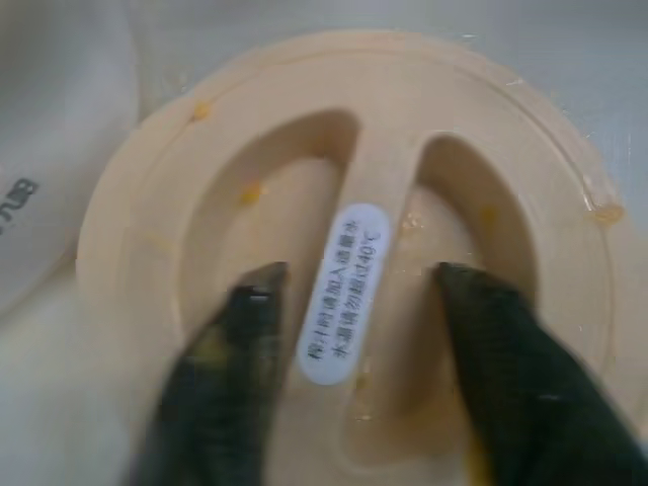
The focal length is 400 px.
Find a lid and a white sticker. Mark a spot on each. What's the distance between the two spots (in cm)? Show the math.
Lid: pixel (362, 159), depth ≈ 9.2 cm
White sticker: pixel (329, 346), depth ≈ 8.4 cm
Gap in the image plane ≈ 4.2 cm
Depth gap = 9.2 − 8.4 = 0.8 cm
Distance = √(gap in the image plane² + depth gap²) = √(4.2² + 0.8²) = 4.3 cm
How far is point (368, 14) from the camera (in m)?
0.13
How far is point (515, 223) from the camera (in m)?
0.09
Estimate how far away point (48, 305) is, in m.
0.12
